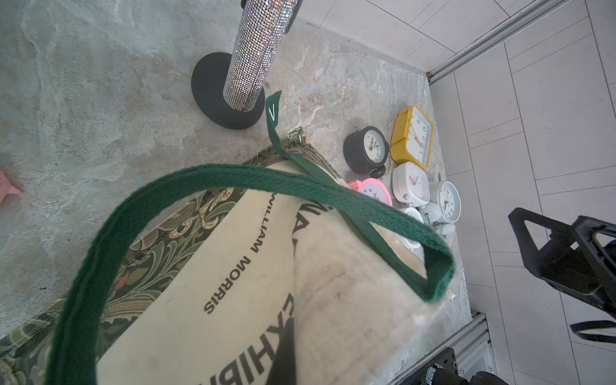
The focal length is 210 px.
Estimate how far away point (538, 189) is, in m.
0.533
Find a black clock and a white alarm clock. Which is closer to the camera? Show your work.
Black clock: pixel (366, 146), depth: about 45.7 cm
White alarm clock: pixel (409, 178), depth: about 51.0 cm
Compare the depths: 45.7 < 51.0
Answer: black clock
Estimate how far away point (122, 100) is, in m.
0.272
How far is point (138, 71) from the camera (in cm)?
28.5
